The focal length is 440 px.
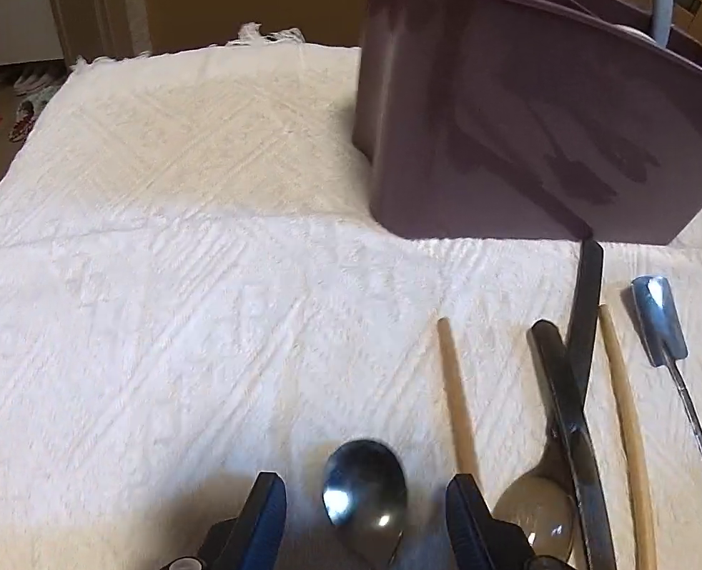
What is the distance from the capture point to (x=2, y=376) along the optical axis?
12.7 centimetres

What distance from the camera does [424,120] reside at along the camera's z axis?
133 millimetres

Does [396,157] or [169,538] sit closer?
[169,538]

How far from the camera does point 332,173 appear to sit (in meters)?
0.20

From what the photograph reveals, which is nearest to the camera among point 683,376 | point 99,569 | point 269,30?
point 99,569

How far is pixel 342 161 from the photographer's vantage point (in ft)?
0.66

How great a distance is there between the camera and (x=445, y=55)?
11.2cm

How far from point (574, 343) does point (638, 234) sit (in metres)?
0.09

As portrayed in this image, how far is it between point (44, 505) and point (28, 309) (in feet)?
0.26

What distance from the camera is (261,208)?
18.0cm

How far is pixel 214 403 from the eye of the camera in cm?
13.1

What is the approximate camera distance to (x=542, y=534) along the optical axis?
0.373ft

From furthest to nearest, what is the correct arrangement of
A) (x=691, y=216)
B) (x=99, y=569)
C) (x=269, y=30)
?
(x=269, y=30)
(x=691, y=216)
(x=99, y=569)

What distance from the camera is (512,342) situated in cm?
15.5

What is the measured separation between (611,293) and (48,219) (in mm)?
262

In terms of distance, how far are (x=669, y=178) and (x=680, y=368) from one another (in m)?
0.09

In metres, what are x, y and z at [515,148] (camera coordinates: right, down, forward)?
(0.056, -0.050, 0.142)

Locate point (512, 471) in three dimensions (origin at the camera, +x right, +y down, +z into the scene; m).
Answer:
(0.053, 0.059, 0.127)

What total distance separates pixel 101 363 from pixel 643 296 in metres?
0.22

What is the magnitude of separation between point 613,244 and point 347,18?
26.14 inches

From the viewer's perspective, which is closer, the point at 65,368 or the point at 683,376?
the point at 65,368

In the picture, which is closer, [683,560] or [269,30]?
[683,560]

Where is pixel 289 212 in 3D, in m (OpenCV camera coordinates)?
(-0.025, -0.030, 0.180)
